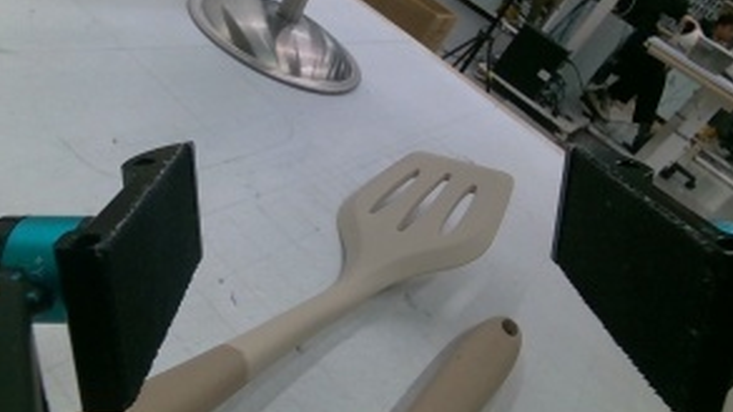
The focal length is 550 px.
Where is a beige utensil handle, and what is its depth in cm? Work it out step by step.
Pixel: (458, 393)
Endpoints: (432, 378), (477, 411)
Size in the image = sqrt((477 - 432)^2 + (411 - 378)^2) = 56 px
Real size ≈ 2.0 cm
Depth = focal length * real size / size in the image = 550 * 2.0 / 56 = 19.6 cm
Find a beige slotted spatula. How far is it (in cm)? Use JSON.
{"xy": [420, 217], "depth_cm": 27.3}
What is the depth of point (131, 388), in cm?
7.5
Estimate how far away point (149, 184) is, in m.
0.084
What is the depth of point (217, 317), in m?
0.199
